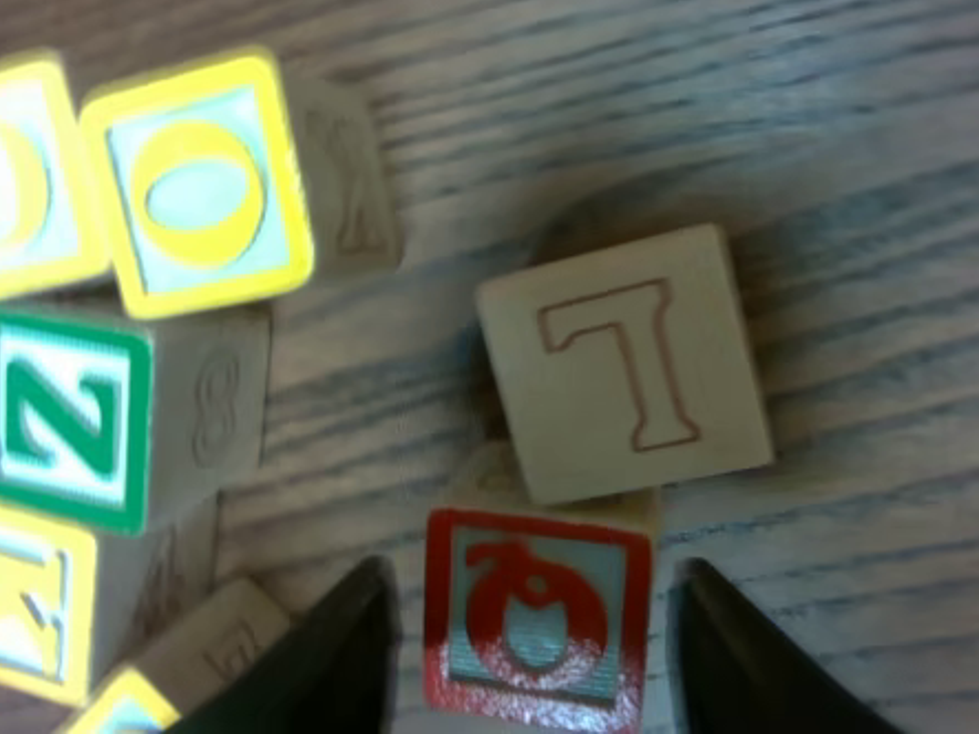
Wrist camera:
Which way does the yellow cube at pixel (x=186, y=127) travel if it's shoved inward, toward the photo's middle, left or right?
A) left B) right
B)
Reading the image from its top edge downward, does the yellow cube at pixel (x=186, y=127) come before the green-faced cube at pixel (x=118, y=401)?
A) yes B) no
A)
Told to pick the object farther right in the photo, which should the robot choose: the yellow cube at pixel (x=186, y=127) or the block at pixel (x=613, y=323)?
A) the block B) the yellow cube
A)
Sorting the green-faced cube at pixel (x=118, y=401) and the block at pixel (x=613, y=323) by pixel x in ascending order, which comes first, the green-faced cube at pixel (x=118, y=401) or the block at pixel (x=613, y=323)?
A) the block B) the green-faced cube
B)
